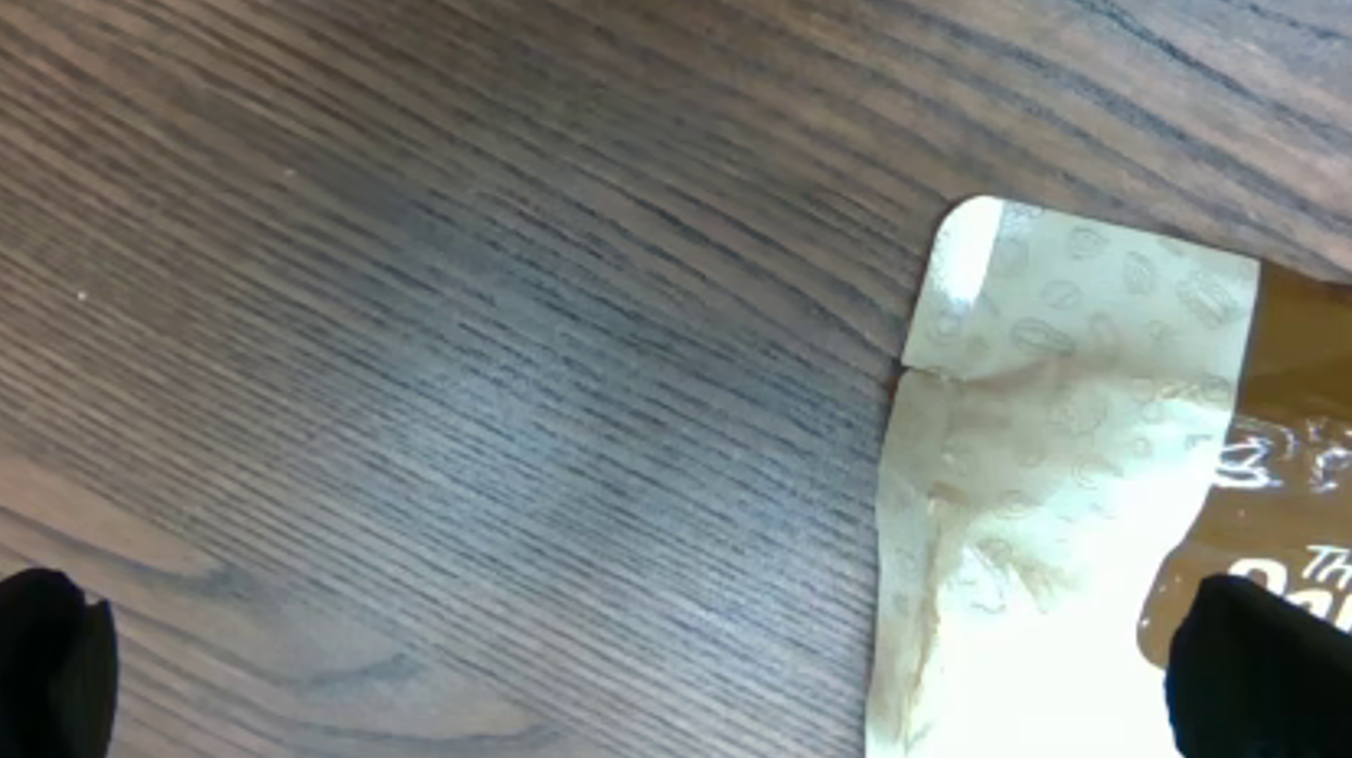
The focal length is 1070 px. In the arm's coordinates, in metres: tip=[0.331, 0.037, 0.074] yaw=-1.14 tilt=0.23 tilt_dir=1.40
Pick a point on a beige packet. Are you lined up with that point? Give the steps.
Beige packet: at (1183, 416)
Going straight down, the gripper lands at: (698, 314)
Offset right in the image ~ 0.073 m
Offset up in the image ~ -0.008 m
Image right, in the arm's axes = (cos(yaw), sin(yaw)) = (cos(-1.14), sin(-1.14)) = (0.418, -0.909)
Image up, in the arm's axes = (-sin(yaw), cos(yaw)) = (0.909, 0.418)
Move = offset right * image right + offset up * image up = 0.073 * (0.418, -0.909) + (-0.008) * (0.909, 0.418) = (0.023, -0.070) m
Goal = tip + move = (0.331, 0.037) + (0.023, -0.070) = (0.354, -0.033) m
Length of the move = sqrt(0.023**2 + (-0.070)**2) = 0.074 m
Lined up (within 0.02 m)? 0.074 >= 0.02, so no
